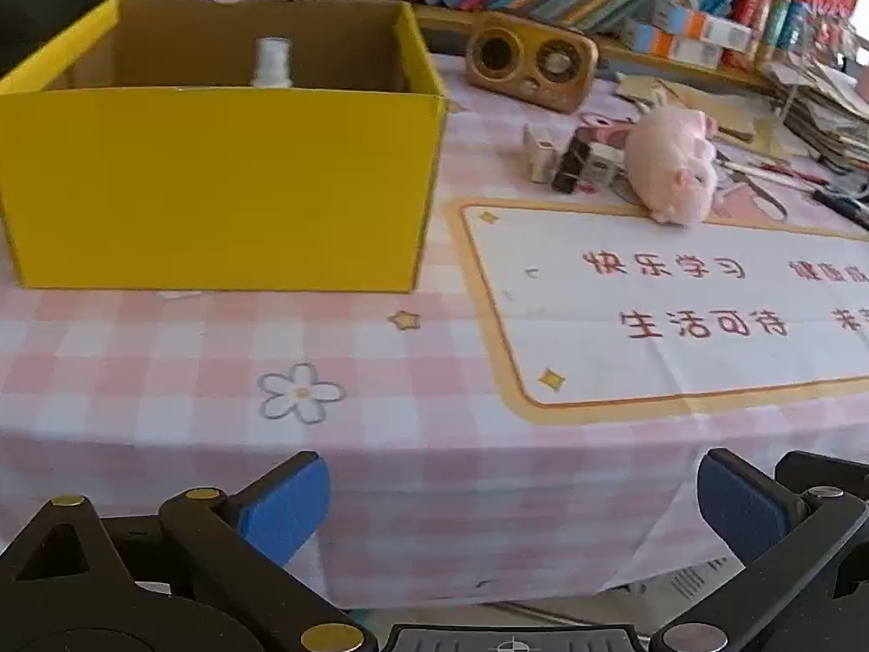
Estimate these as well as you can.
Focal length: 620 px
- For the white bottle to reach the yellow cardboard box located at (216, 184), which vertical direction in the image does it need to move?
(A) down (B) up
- (A) down
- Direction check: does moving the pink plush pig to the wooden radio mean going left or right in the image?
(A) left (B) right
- (A) left
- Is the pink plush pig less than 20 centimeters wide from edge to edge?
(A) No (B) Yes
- (B) Yes
